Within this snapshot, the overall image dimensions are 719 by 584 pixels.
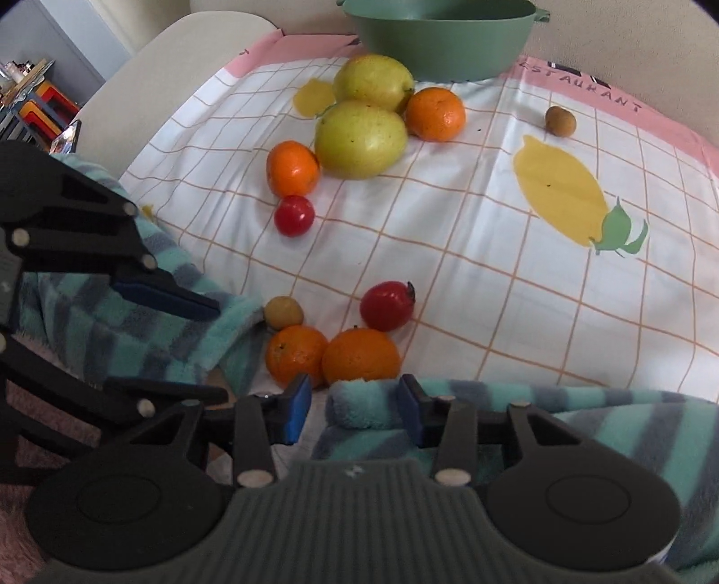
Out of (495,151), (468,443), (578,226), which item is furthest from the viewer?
(495,151)

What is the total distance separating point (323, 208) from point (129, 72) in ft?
1.688

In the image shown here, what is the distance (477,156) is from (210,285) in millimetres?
222

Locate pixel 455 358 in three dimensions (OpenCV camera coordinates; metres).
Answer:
(0.061, 0.036, 0.199)

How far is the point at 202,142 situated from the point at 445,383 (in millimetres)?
360

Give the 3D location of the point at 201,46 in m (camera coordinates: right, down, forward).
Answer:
(-0.259, -0.423, 0.391)

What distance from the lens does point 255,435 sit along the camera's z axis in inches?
2.86

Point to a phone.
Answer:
(67,136)

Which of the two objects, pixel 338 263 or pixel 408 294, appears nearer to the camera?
pixel 408 294

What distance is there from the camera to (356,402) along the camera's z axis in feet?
0.522

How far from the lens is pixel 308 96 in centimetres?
30.3

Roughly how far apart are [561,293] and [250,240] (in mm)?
238

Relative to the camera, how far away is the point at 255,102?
13.10 inches

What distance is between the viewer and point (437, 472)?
0.059 m

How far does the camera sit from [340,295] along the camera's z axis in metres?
0.234

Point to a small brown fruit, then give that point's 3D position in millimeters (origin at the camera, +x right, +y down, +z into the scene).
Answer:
[560, 121], at (166, -147, 207)

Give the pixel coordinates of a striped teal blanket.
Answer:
[563, 414]

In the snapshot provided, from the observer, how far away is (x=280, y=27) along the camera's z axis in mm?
440

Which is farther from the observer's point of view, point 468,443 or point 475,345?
point 475,345

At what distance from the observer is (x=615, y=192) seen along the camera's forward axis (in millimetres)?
195
